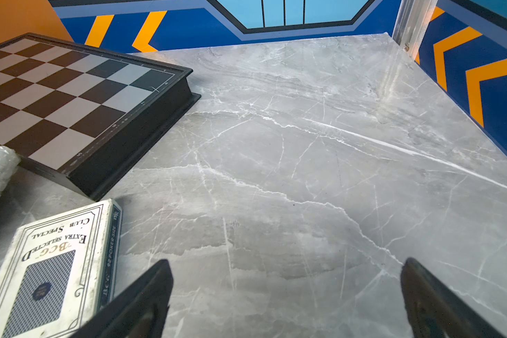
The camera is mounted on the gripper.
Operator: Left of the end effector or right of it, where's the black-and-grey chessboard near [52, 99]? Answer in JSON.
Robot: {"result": "left"}
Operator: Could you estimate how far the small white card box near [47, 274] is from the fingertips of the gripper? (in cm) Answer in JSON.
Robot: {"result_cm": 17.7}
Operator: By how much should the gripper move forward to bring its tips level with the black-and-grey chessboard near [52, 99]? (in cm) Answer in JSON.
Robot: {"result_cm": 17.8}
